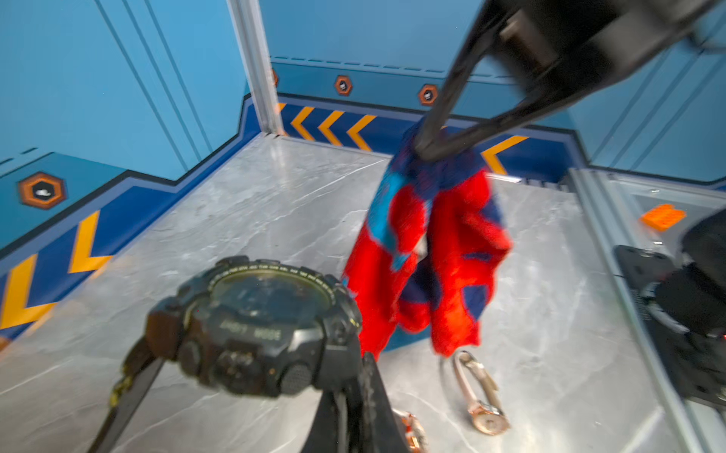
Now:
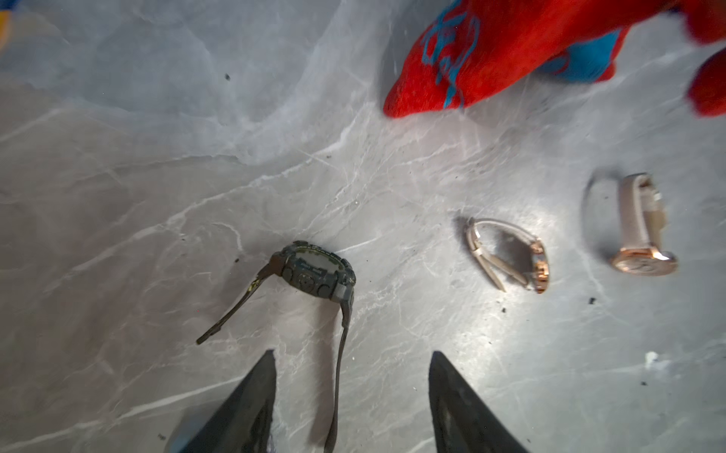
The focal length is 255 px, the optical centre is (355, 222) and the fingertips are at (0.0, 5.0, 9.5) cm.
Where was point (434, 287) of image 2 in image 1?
out of view
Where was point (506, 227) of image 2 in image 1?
[389, 408]
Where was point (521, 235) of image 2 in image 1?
[401, 413]
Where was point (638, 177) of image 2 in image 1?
[459, 355]
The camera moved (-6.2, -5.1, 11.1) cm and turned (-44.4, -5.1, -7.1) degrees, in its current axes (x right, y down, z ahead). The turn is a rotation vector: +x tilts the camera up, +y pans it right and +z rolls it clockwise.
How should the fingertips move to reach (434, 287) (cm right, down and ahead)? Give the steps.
In image 1: out of view, so can't triangulate
Depth ≈ 20.0 cm
Right of the camera ≈ 6.2 cm
Down from the camera ≈ 4.8 cm
Offset = (right, down, depth) - fingertips = (6.2, 4.8, 20.0) - (0.0, 5.0, 9.5) = (6.2, -0.2, 10.5) cm
Would closing now pinch that exact spot? no
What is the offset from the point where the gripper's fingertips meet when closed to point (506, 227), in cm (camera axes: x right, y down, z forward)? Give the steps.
In image 1: (389, 408)
Lens distortion: small
With the camera's turn undone = (389, 408) rotated by (44.4, 5.1, 7.1) degrees = (397, 189)
Disparity in x = 397 - 506 = -109 px
Pixels from centre = 397 - 355 = 42 px
Depth = (focal length * move right - pixels from centre * move ahead) / disparity = (255 * (-6.2) - 42 * 11.1) / (-109) = (-1581 - 466.2) / (-109) = -2047.2 / (-109) = 18.8 cm
Right of the camera = (x - centre x) * depth / focal length = (506 - 355) * 18.8 / 255 = 11.1 cm
Down from the camera = (y - centre y) * depth / focal length = (227 - 222) * 18.8 / 255 = 0.4 cm
Offset = (right, down, depth) - fingertips = (11.1, 0.4, 18.8) - (0.0, 5.0, 9.5) = (11.1, -4.6, 9.3) cm
Would closing now pinch that exact spot? no
